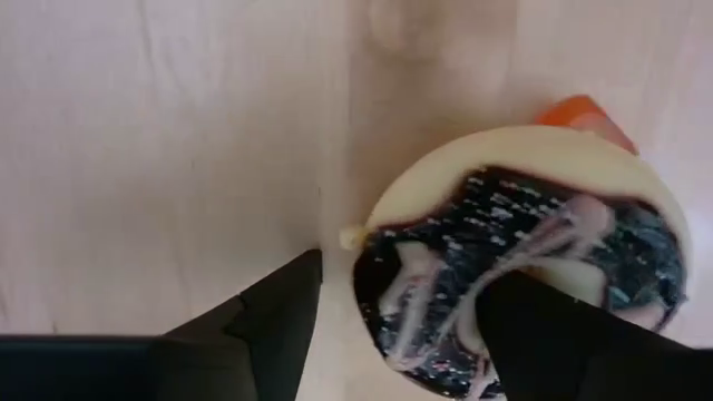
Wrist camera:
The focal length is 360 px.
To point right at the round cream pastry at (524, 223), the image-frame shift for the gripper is up.
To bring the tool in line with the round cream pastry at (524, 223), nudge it right.
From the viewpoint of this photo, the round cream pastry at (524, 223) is 0.083 meters away.
